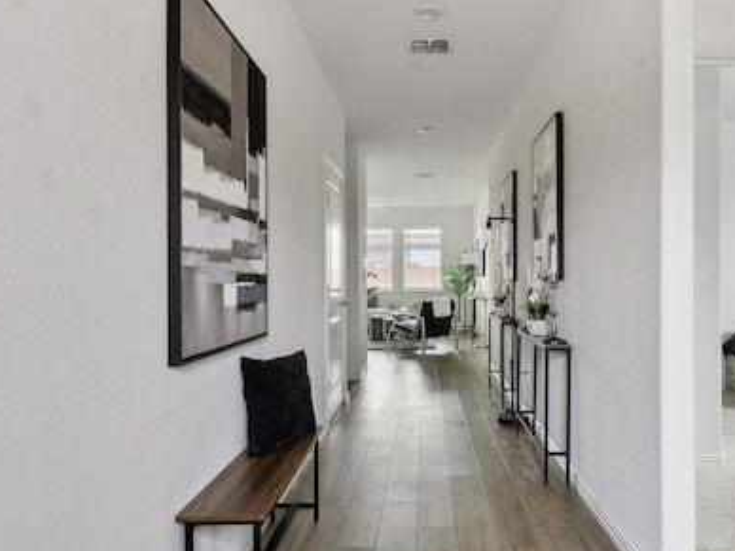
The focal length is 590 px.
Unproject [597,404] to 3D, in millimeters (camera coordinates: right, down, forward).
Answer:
(1105, 616, 2697)

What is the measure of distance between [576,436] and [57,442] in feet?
8.60

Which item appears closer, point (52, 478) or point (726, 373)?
point (52, 478)

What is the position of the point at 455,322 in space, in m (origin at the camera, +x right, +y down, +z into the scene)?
(1.74, 0.92, 11.26)

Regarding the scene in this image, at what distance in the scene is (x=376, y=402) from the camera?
534 cm

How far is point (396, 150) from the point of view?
6857mm

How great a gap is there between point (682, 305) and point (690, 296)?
5cm

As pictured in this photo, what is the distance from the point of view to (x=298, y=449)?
246cm

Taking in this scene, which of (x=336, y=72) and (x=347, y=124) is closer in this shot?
(x=336, y=72)

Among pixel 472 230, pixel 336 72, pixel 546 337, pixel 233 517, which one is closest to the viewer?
pixel 233 517

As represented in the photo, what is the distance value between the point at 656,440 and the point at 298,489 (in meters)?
1.96

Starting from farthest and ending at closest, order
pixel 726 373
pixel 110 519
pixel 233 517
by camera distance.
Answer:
pixel 726 373, pixel 233 517, pixel 110 519

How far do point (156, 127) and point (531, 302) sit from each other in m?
2.64

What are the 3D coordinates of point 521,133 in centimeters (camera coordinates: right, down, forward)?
(127, -116, 469)

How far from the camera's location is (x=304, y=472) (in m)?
3.44

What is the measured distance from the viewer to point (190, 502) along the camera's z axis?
186 centimetres

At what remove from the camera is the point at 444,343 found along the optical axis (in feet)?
32.1

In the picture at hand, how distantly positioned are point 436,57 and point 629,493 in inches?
118

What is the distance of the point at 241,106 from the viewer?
231 centimetres

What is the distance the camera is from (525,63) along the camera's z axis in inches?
159

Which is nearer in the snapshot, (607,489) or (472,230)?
(607,489)

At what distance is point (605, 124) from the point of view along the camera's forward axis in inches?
99.1

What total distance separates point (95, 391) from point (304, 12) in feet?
8.80
